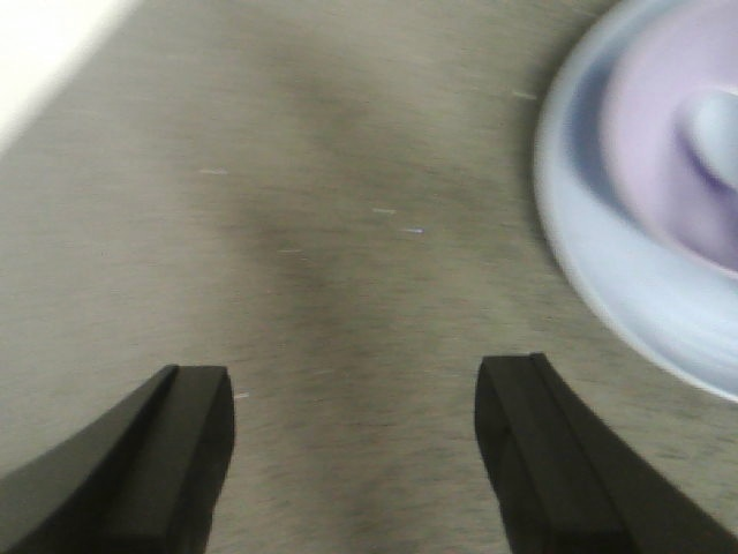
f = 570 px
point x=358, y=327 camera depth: 0.352 meters.
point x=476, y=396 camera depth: 0.110 meters.
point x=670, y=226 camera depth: 0.294 meters.
